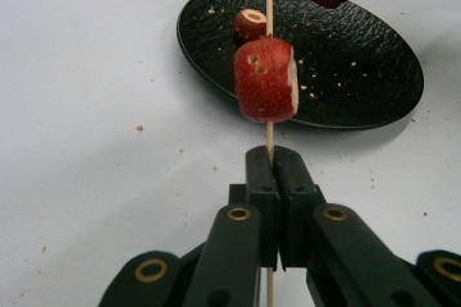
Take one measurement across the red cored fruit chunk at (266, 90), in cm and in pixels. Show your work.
Real size ≈ 2.5 cm
Endpoints: (263, 39), (269, 121)
Size in pixels = √((269 − 263)² + (121 − 39)²) = 82 px
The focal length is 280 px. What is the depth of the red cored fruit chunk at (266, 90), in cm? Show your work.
Depth = focal length × real size / size in pixels = 280 × 2.5 / 82 = 8.5 cm
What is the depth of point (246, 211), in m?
0.073
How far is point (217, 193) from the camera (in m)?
0.160
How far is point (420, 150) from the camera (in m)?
0.208
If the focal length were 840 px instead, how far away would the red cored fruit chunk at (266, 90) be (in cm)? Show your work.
Depth = focal length × real size / size in pixels = 840 × 2.5 / 82 = 25.6 cm
